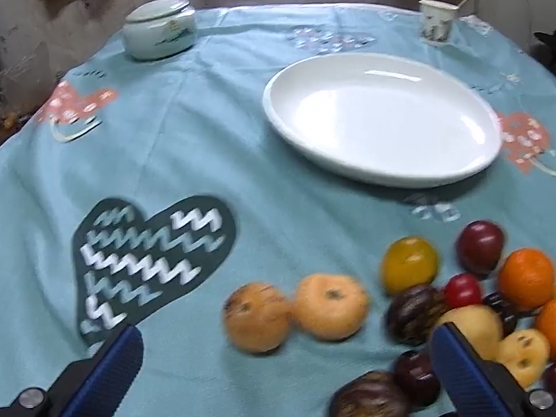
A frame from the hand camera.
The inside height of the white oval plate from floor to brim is 0.029 m.
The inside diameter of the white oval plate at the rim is 0.244 m.
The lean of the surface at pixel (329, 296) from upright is 83 degrees.
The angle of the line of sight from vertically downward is 44 degrees.
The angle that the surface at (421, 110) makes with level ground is 3 degrees.
